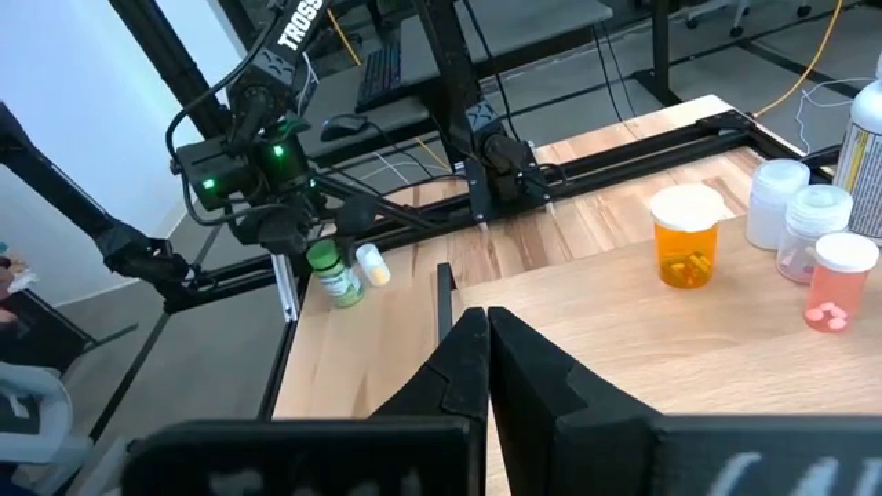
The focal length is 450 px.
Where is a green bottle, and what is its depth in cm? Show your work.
Pixel: (338, 277)
Edges: (315, 243), (354, 303)
Size in the image = √((354 - 315)² + (303 - 243)²) = 72 px
Actual size ≈ 10.5 cm
Depth = focal length · actual size / size in the image = 450 · 10.5 / 72 = 65.6 cm
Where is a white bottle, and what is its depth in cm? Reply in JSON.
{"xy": [859, 171], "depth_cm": 28.6}
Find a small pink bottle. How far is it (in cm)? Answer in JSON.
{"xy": [846, 252], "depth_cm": 24.2}
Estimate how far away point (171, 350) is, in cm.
209.1
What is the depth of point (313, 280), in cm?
73.4
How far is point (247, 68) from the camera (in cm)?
44.6
